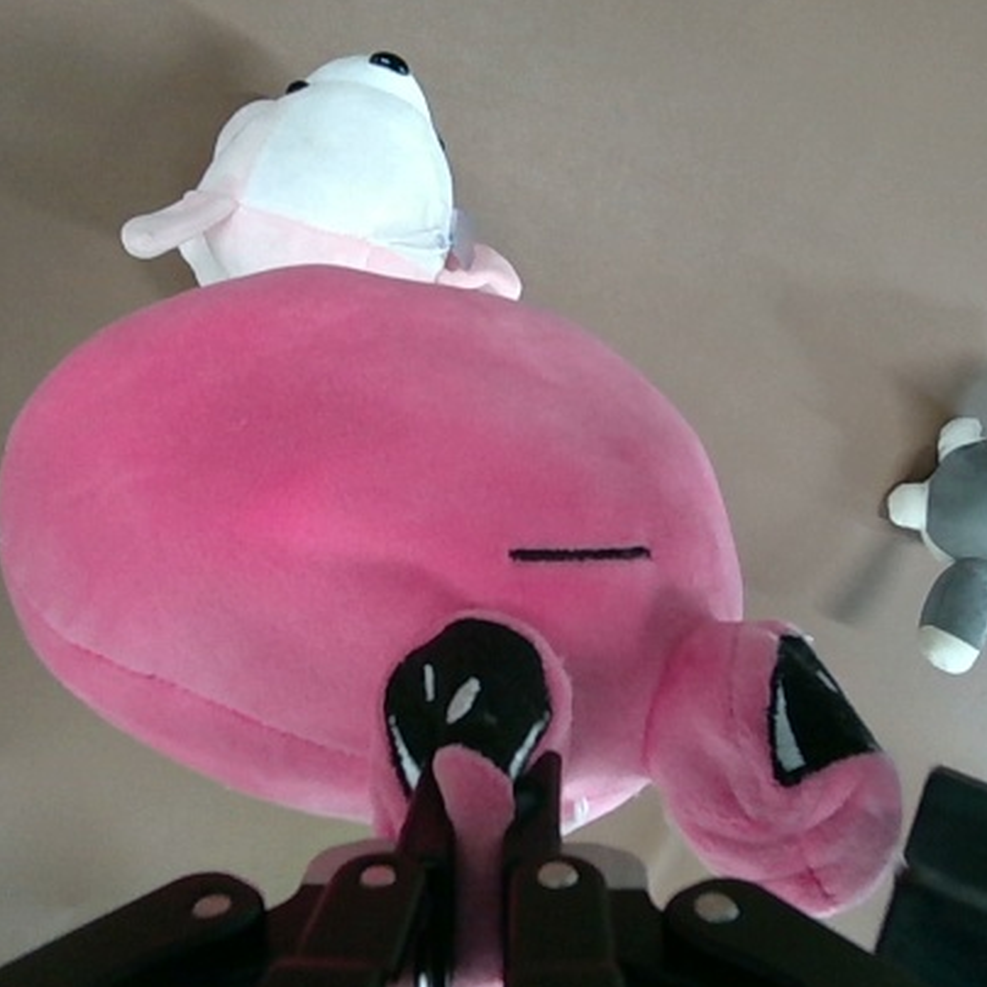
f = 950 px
length estimate for the pink toy at column 343, row 528	0.159 m.
